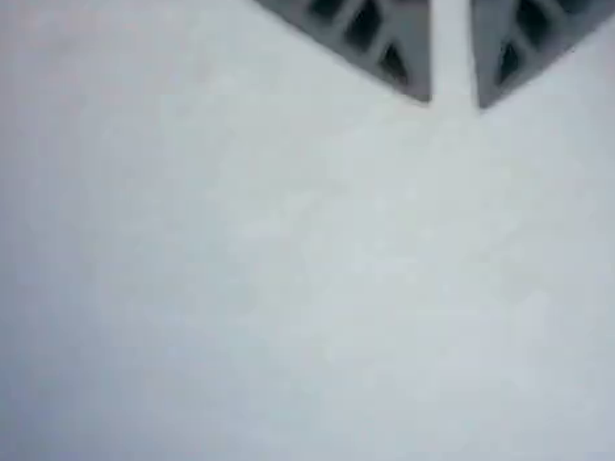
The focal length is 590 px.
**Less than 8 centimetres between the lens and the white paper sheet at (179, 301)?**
No.

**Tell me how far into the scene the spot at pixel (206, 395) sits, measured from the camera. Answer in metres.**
Roughly 0.176 metres from the viewpoint.

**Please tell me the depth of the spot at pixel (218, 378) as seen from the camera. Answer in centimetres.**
The depth is 17.9 centimetres.

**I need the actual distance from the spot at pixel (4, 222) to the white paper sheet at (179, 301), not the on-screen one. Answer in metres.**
Approximately 0.064 metres.

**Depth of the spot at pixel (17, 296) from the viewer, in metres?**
Roughly 0.180 metres from the viewpoint.

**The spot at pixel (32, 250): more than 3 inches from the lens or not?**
Yes.

